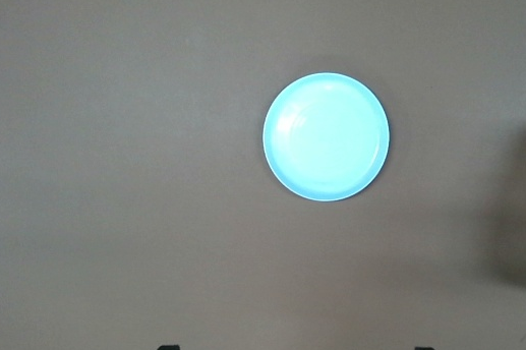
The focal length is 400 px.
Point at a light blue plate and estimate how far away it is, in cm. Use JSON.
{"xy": [326, 124], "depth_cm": 58.6}
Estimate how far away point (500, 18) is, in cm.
55.6
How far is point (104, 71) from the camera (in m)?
0.596
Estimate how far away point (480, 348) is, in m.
0.639
